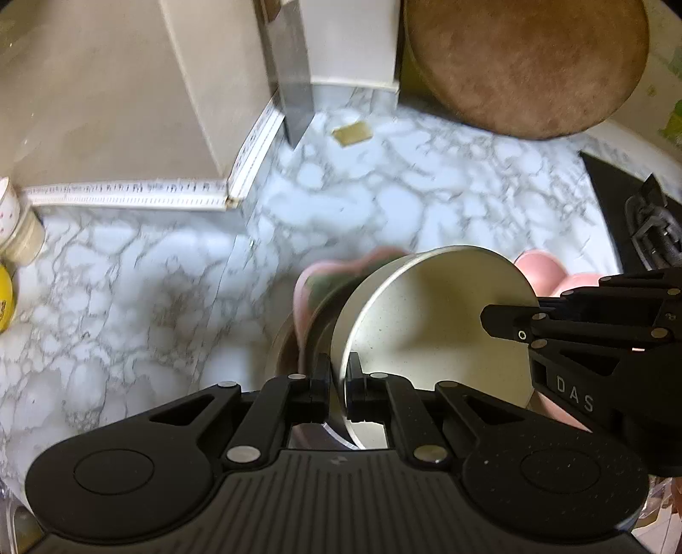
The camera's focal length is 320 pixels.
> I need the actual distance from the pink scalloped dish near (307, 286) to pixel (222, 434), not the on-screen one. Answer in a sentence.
That's roughly 14.2 centimetres.
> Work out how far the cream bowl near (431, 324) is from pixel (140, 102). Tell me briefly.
Roughly 28.0 centimetres.
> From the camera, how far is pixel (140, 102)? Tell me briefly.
Close to 19.5 centimetres.
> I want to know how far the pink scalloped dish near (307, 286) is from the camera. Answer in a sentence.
I'd say 21.2 centimetres.
